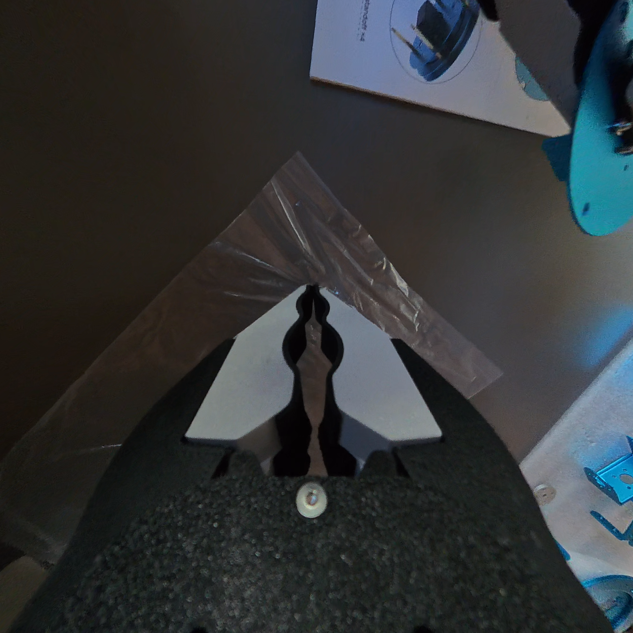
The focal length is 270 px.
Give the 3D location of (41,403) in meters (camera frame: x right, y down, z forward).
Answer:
(-0.161, 0.051, 0.156)

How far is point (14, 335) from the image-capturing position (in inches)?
5.65

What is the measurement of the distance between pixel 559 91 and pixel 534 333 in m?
0.146

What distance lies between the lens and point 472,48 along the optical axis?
5.17 inches

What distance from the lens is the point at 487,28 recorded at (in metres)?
0.130

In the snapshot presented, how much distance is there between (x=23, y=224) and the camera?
13.0 centimetres

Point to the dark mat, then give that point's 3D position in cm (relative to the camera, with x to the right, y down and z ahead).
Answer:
(137,137), at (-8.5, -8.5, 12.6)

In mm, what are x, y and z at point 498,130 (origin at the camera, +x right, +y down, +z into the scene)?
(99, -101, 144)

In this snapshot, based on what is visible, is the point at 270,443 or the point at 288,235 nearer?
the point at 270,443

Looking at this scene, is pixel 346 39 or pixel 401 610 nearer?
pixel 401 610

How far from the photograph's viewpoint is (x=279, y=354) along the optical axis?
0.089m

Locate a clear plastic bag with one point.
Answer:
[328, 239]

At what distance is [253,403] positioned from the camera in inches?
2.85

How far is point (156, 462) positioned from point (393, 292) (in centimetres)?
14.1

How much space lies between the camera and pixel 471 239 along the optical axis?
160 mm

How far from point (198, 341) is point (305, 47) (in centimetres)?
15.8

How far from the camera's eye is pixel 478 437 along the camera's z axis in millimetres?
64

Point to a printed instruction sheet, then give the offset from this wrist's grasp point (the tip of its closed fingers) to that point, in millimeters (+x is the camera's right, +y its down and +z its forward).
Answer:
(428,51), offset (55, -114, -23)

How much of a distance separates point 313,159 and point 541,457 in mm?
278

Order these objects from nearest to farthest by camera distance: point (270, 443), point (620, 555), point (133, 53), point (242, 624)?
point (242, 624) < point (270, 443) < point (133, 53) < point (620, 555)
